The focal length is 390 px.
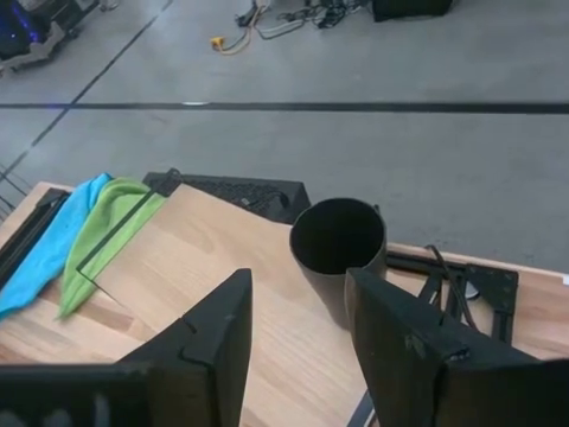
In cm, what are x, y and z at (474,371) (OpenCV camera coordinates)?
(2.6, 2.2, 5.4)

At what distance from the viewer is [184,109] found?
272.6 cm

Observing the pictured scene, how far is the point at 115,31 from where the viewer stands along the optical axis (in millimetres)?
4144

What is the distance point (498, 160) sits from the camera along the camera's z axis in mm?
1691

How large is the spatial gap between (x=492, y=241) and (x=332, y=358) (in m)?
1.311

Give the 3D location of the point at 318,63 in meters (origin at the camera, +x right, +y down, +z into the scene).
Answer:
(0.221, -0.997, 2.582)

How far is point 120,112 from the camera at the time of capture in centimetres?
301.1

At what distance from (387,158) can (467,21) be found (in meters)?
1.194

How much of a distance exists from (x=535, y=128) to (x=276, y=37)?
1.966 metres

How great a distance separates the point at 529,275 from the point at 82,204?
0.842 m

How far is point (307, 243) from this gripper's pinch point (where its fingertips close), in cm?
23.3

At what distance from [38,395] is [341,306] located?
1.064ft

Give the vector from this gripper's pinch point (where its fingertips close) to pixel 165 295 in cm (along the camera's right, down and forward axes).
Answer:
(-15.6, 8.5, 37.1)

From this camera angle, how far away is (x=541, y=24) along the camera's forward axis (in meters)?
2.170

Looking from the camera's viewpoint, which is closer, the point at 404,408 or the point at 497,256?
the point at 404,408

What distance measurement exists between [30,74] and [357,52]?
380.5 cm

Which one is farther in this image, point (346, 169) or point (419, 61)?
point (419, 61)

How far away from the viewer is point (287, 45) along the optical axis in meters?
2.846

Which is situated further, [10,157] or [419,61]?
[10,157]

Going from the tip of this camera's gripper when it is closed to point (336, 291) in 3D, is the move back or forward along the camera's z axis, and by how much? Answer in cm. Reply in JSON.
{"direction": "forward", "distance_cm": 20.3}

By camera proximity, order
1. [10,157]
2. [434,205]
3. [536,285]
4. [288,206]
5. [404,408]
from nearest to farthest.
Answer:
[404,408], [536,285], [288,206], [434,205], [10,157]

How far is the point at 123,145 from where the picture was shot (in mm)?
2702

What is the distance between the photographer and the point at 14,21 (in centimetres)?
406.7

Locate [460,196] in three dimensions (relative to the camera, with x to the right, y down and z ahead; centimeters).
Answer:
(72.6, -7.1, 163.4)

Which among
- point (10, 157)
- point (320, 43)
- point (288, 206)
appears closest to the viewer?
point (288, 206)

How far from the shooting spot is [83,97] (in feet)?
11.122

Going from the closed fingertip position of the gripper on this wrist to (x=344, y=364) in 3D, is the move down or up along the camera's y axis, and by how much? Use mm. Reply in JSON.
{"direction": "down", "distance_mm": 127}
